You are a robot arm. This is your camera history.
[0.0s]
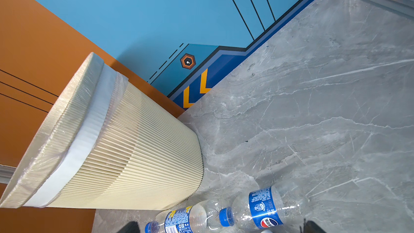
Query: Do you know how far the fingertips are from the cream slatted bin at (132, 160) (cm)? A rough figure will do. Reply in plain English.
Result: Measured at the fingertips, my distance to the cream slatted bin at (132, 160) is 24cm.
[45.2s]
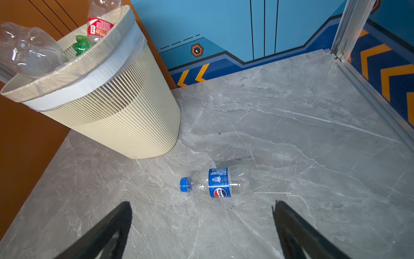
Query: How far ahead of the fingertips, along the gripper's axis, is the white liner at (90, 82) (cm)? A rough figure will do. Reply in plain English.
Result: In the gripper's forward direction, the gap from the tips to the white liner at (90, 82) measures 18cm.
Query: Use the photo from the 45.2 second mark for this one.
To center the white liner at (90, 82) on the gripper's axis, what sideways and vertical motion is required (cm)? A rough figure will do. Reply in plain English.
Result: Aligning the claw with the white liner at (90, 82) in the gripper frame takes 18cm left and 4cm up.
